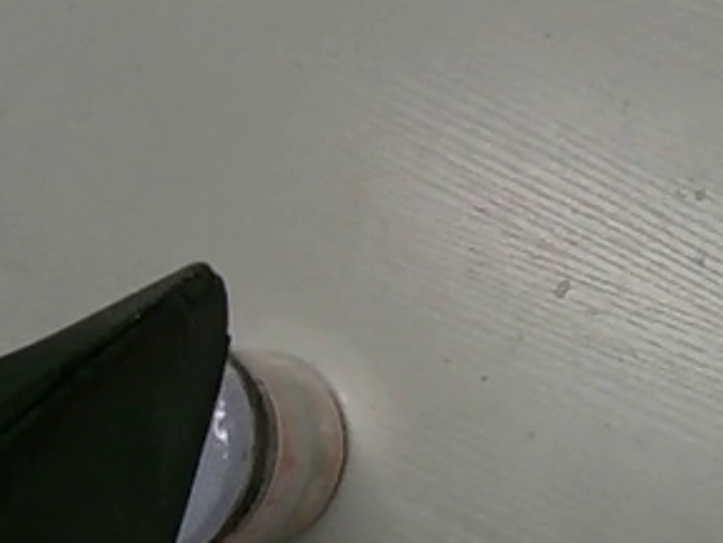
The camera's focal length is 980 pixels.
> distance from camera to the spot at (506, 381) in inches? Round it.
13
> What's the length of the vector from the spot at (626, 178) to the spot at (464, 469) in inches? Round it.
4
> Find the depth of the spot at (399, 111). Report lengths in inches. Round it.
14
